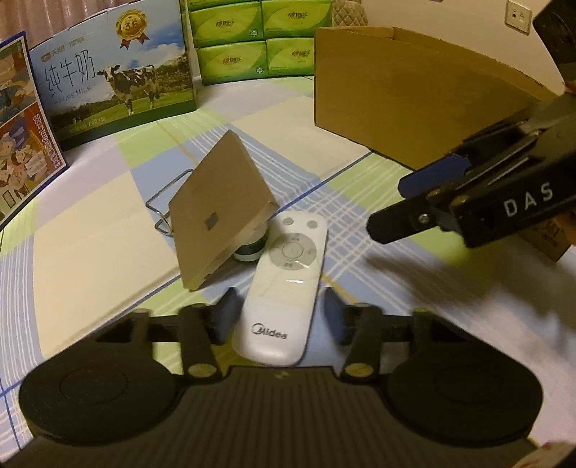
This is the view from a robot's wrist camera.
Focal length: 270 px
<question>distance from the cardboard box at (396, 94) to the checked cloth at (90, 230)?</question>
<answer>Around 0.321 m.</answer>
<question>How far does the checked cloth at (90, 230) lie from the point of view of this shot?</question>
<answer>The camera is 0.211 m from the checked cloth at (90, 230).</answer>
<question>How much farther away does the milk carton at (107, 75) sit than the white remote at (284, 288)?</question>
<answer>by 0.123 m</answer>
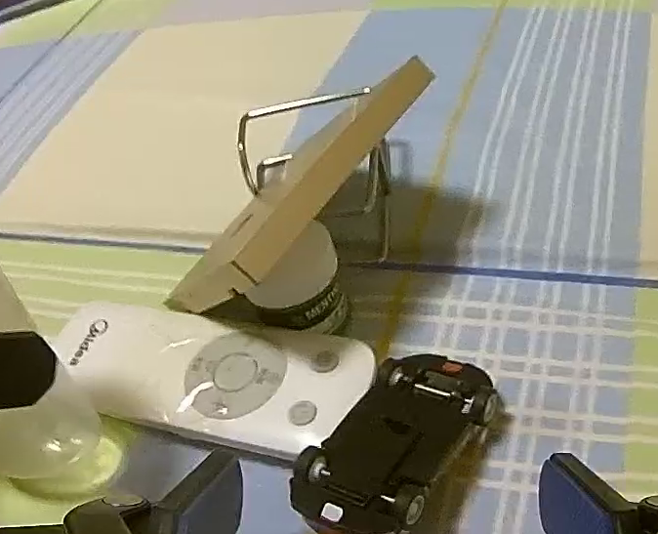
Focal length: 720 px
<question>distance from the white remote control at (217, 365) to the spot at (464, 315)?</question>
<answer>Around 0.076 m.</answer>
<question>How far does the black toy car at (397, 448) lie from the point of view of this shot?</question>
<answer>The camera is 0.172 m from the black toy car at (397, 448).</answer>
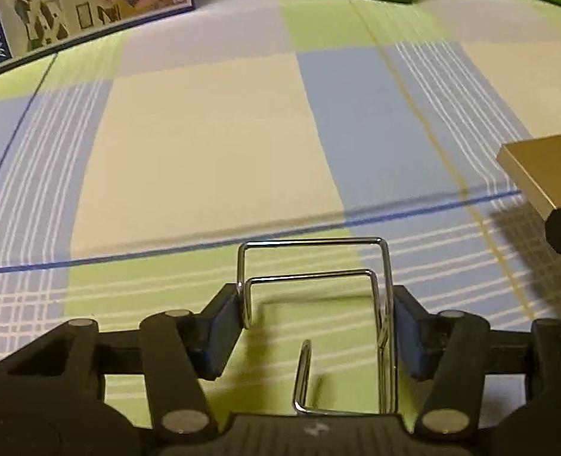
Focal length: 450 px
<question>distance from the spot at (118, 142) to the spot at (64, 17)?</question>
<answer>Around 0.170 m.</answer>
<question>How far does the bed at (208, 141) lie from the point of view of this shot?</question>
<answer>The camera is 0.264 m from the bed at (208, 141).</answer>
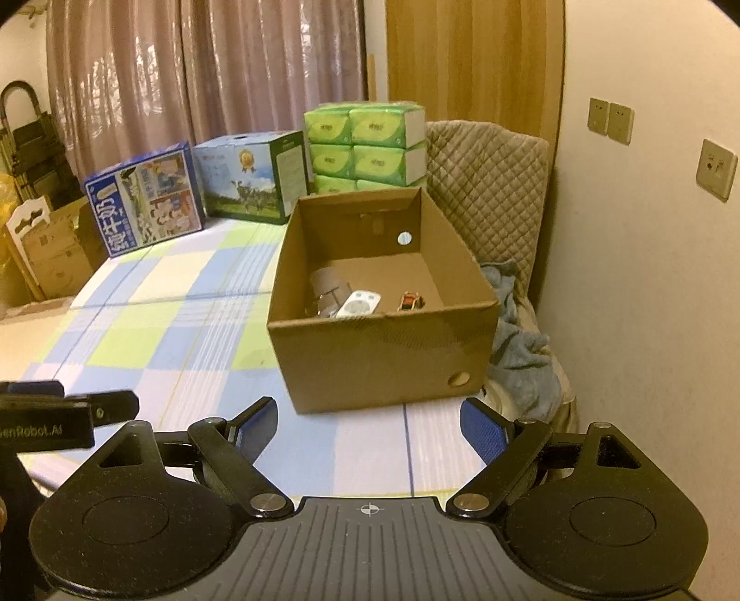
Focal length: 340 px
<question>distance from the white rectangular remote control at (360, 304) to the open brown cardboard box at (384, 356)?</question>
<answer>Around 0.132 m.</answer>
<question>How far does the spot at (223, 350) lie from the point of view of this shot?</question>
<answer>The camera is 0.456 m from the spot at (223, 350).</answer>
